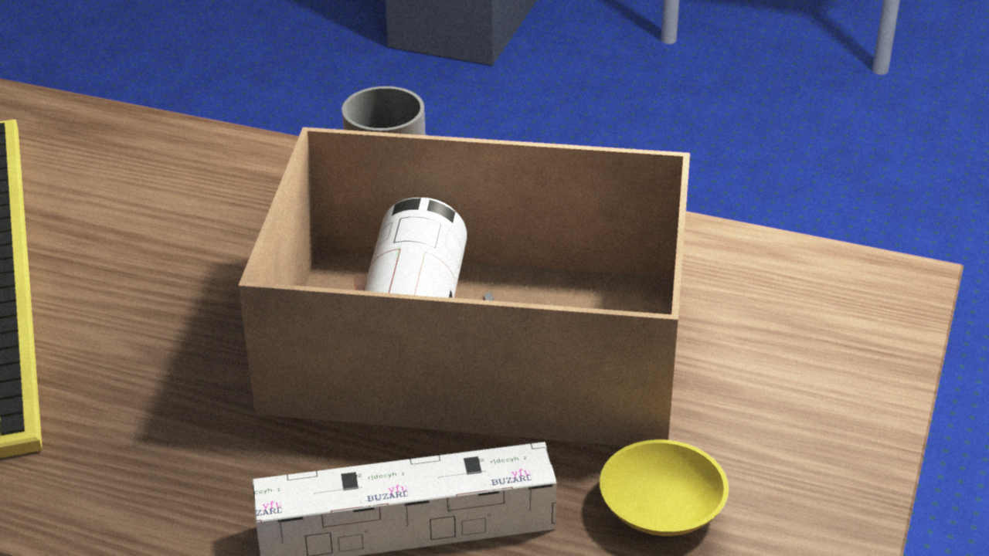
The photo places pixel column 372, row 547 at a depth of 1.1 metres.
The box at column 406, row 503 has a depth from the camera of 1.1 metres.
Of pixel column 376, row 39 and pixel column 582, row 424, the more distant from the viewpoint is pixel column 376, row 39.
